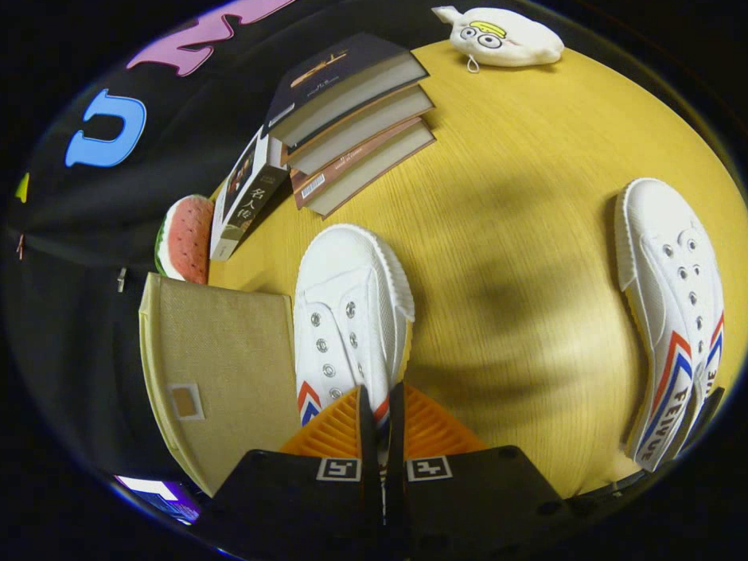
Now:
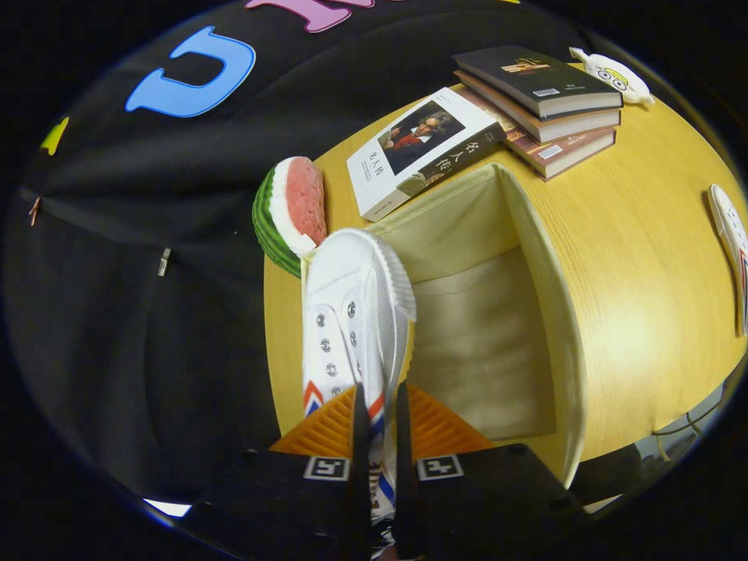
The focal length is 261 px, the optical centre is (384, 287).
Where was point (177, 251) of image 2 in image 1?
[131, 269]
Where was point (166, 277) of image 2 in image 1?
[124, 292]
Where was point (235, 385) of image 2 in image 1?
hidden
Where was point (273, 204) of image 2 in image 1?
[163, 246]
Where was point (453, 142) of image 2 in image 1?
[243, 191]
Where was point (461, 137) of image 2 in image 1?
[246, 185]
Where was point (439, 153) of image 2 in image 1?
[236, 204]
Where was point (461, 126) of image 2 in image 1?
[251, 171]
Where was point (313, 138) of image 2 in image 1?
[209, 171]
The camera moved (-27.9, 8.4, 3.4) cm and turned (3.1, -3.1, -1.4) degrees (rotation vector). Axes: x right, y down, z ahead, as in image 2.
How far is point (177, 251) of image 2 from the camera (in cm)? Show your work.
Match in image 1: (131, 269)
Lens distortion: too large to triangulate
Estimated depth ~ 73.8 cm
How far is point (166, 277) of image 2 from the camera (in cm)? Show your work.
Match in image 1: (124, 292)
Lens distortion: too large to triangulate
Estimated depth ~ 69.3 cm
